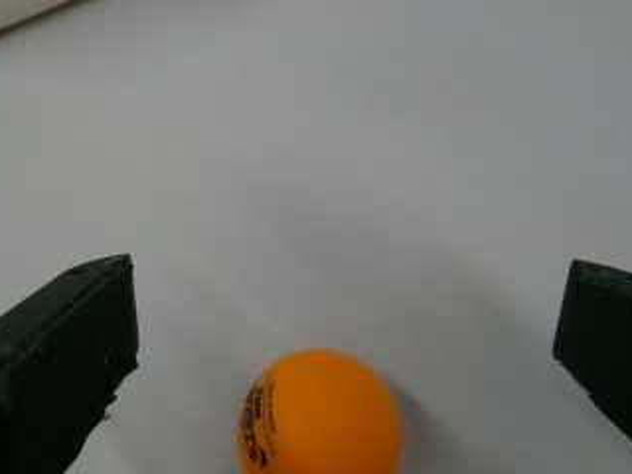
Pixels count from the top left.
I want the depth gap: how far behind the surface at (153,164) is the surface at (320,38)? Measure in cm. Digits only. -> 5.5
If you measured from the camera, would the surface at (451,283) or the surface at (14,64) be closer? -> surface at (451,283)
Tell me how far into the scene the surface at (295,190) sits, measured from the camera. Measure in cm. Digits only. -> 17.8
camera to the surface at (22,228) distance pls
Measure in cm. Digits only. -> 16.8
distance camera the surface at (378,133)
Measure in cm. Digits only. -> 19.6
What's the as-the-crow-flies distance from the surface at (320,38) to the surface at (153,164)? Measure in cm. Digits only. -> 12.2
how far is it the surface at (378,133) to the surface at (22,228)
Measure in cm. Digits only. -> 15.5
